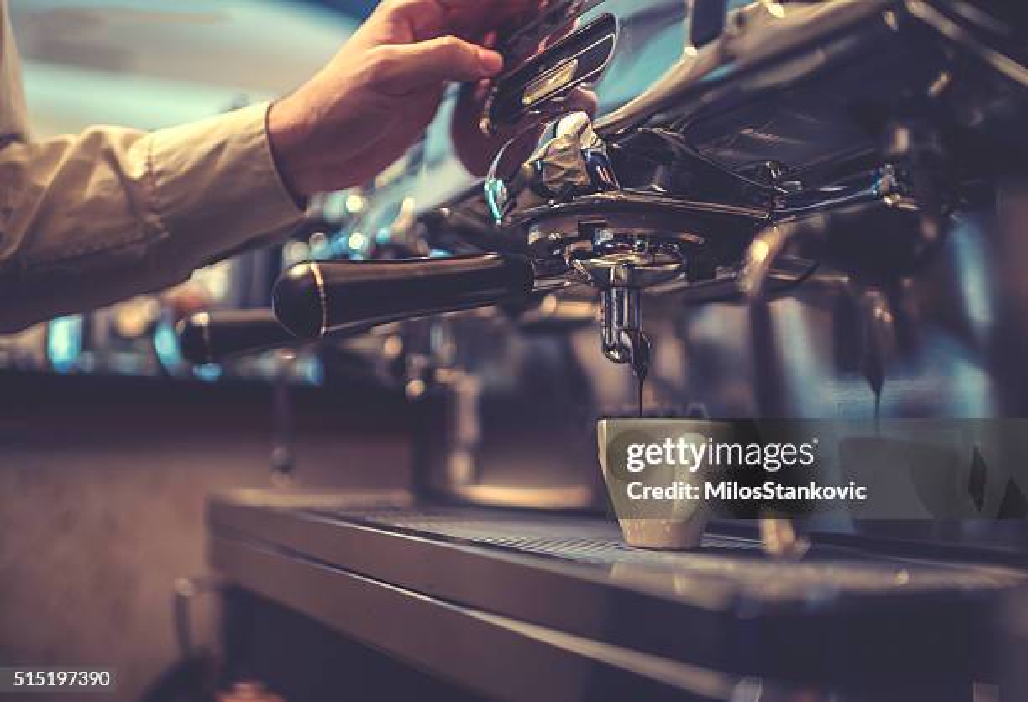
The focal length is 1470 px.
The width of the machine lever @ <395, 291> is 29 mm.
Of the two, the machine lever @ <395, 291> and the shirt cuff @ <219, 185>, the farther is the shirt cuff.
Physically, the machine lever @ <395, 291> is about 125 mm in length.
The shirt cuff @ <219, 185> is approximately 81 mm in width.
